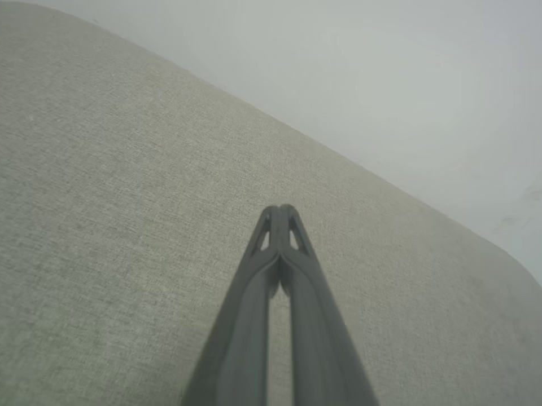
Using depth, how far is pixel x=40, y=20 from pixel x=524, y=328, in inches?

29.8 inches

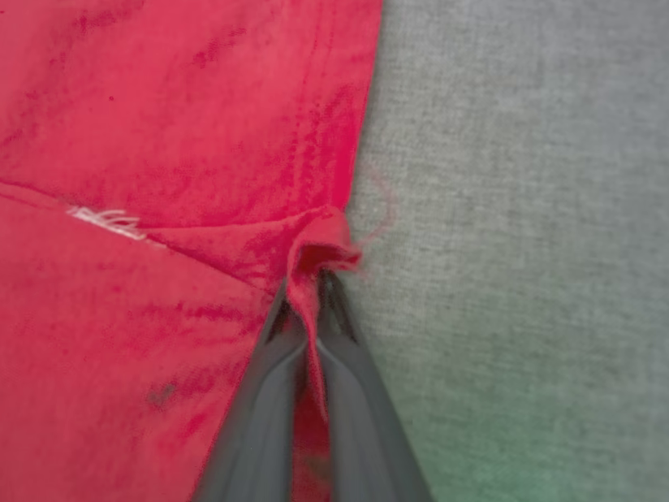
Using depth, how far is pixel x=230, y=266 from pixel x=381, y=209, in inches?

1.6 inches

